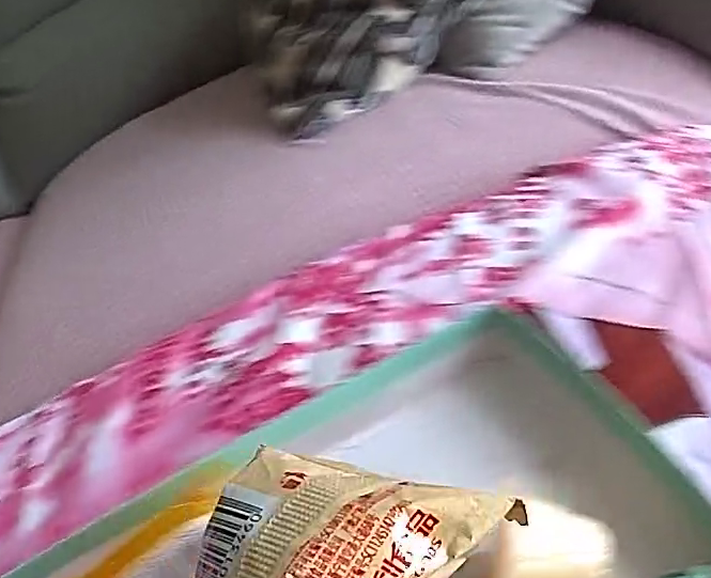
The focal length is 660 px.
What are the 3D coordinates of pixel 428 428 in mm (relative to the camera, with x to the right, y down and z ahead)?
(33, 61, 288)

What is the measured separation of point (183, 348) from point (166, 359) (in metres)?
0.012

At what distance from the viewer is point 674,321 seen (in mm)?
297

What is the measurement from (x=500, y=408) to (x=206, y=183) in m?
0.360

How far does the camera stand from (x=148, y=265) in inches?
19.42

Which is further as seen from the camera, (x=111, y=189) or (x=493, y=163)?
(x=111, y=189)

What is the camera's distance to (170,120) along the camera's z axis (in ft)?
2.543

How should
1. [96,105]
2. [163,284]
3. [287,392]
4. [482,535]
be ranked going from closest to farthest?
1. [482,535]
2. [287,392]
3. [163,284]
4. [96,105]

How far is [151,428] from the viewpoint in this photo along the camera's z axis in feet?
1.118

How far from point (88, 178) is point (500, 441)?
644 millimetres

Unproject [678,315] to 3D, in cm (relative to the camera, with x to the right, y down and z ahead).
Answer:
(15.9, 0.3, 29.9)

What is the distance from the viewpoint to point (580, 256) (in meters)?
0.353

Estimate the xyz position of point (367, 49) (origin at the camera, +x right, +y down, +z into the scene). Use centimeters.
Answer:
(1.5, -20.6, 53.6)

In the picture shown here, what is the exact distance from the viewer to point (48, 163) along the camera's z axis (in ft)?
2.932

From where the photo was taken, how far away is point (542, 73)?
1.767ft

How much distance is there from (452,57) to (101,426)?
42.1 centimetres

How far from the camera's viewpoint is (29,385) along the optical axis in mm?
450

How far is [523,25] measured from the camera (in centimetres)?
54.5

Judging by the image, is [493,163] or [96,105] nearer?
[493,163]

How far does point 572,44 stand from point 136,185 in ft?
1.435

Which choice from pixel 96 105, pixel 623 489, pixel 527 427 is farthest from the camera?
pixel 96 105

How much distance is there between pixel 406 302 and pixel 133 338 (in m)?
0.196

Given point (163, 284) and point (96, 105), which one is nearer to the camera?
point (163, 284)
